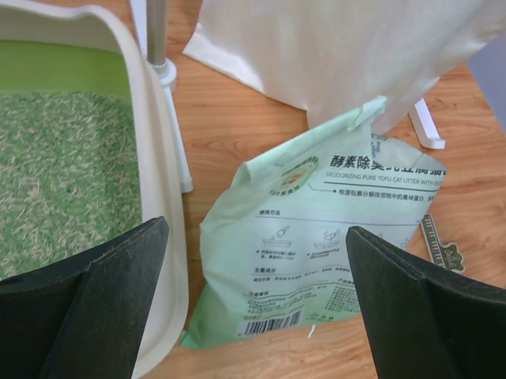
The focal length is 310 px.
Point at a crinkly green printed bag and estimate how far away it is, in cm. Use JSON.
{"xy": [273, 248], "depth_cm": 26.8}
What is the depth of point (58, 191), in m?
0.333
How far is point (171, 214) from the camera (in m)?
0.288
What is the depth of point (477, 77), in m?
0.747
